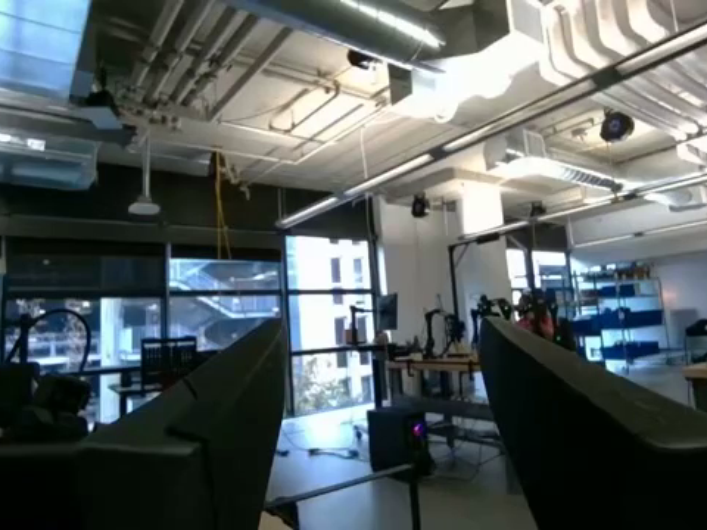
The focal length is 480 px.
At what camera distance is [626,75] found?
8.452ft

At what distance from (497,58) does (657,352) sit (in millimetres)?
3225

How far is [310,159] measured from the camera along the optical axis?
13.801 feet

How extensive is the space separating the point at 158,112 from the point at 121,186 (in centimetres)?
119.4

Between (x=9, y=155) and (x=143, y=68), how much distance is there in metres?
1.320

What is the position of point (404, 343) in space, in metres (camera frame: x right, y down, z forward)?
(0.475, 0.739, 4.525)

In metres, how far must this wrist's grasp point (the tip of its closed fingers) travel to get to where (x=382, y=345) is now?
4.391

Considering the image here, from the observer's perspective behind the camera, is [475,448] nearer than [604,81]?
No

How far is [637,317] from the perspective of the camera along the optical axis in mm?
4311

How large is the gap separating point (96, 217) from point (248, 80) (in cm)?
188.7

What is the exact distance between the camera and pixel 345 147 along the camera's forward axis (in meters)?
4.051

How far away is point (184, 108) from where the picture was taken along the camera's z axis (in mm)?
3179

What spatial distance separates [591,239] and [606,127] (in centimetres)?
133.3

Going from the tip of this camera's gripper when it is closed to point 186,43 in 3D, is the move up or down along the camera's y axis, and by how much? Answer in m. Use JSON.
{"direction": "up", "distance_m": 1.187}

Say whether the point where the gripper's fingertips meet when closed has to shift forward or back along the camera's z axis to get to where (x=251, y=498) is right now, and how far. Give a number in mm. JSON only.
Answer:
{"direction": "back", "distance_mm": 32}

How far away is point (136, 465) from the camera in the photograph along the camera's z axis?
0.143 ft

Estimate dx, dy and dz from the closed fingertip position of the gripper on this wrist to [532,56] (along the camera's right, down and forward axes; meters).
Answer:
(0.864, -1.037, 2.228)

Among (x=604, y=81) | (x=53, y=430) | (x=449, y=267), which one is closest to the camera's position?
(x=53, y=430)

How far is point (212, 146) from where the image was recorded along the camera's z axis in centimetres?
376.1

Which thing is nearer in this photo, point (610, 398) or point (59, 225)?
point (610, 398)

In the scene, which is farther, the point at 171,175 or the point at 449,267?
the point at 449,267

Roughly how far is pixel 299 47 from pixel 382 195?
2.212 meters

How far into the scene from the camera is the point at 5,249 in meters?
3.578

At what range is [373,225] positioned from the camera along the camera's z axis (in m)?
4.978

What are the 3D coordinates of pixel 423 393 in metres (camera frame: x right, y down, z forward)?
(0.557, 1.029, 3.844)

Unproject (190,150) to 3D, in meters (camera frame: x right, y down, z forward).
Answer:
(-1.273, -0.892, 3.731)

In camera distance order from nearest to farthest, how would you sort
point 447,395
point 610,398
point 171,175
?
point 610,398
point 447,395
point 171,175
